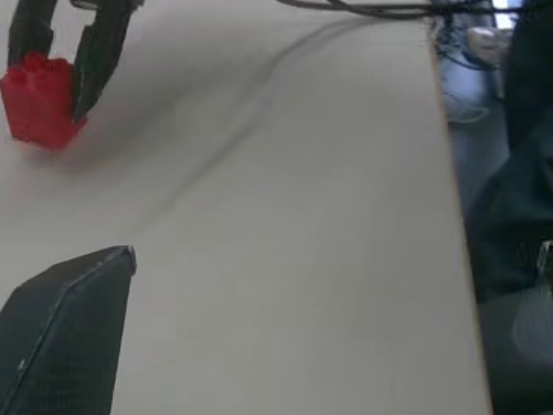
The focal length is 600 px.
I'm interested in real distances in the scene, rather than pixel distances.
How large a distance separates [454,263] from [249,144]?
0.126 meters

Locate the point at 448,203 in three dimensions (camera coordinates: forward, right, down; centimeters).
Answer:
(31.5, 9.0, -0.2)

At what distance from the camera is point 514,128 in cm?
92.1

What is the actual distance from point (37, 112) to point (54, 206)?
0.049m

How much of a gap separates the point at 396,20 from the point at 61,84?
0.234 m

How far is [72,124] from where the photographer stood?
0.315 meters

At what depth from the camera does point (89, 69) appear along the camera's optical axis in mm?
305

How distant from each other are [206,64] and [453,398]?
241mm

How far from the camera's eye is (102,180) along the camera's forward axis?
309mm

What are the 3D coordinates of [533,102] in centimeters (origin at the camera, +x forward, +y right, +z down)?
(87.2, 37.3, -15.1)

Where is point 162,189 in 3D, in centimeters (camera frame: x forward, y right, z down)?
(30.8, -5.8, -0.9)

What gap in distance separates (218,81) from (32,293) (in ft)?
0.993

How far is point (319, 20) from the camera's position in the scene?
41.1cm

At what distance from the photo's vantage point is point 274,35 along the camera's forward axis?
0.397 m

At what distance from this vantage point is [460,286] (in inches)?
11.11

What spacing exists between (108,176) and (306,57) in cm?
15.2

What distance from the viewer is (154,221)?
295 millimetres

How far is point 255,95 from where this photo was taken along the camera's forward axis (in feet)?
1.178
